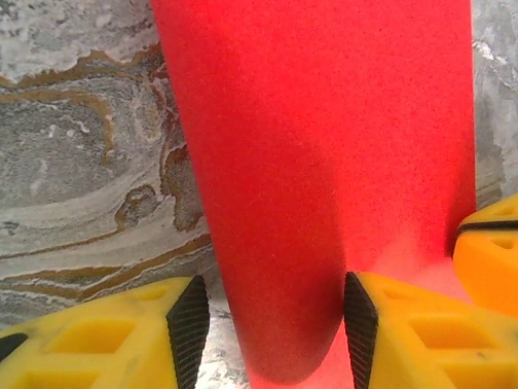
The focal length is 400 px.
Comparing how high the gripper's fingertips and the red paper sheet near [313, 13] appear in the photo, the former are lower.
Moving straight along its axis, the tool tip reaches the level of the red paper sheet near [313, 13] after 1.8 centimetres.
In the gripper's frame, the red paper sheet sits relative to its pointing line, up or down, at 6.0 centimetres up.
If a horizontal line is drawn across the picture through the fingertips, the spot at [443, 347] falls below it.
